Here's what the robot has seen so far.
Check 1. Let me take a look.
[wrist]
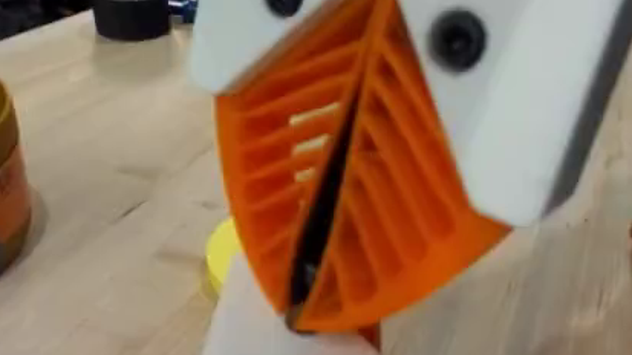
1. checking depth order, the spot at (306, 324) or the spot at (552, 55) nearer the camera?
the spot at (552, 55)
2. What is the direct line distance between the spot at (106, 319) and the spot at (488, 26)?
about 12.4 in
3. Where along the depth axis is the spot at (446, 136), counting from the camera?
about 4.6 in
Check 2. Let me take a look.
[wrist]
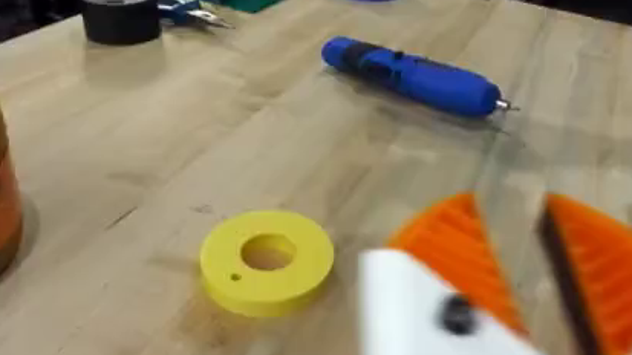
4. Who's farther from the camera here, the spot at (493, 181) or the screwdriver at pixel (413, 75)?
the screwdriver at pixel (413, 75)
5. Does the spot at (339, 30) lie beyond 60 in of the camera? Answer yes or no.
no
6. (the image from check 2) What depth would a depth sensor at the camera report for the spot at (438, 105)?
about 22.5 in
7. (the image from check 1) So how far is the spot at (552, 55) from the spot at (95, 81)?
about 22.3 in
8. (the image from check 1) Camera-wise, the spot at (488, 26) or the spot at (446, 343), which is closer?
the spot at (488, 26)
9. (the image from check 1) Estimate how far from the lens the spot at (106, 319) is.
about 13.7 in
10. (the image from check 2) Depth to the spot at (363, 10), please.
about 32.5 in
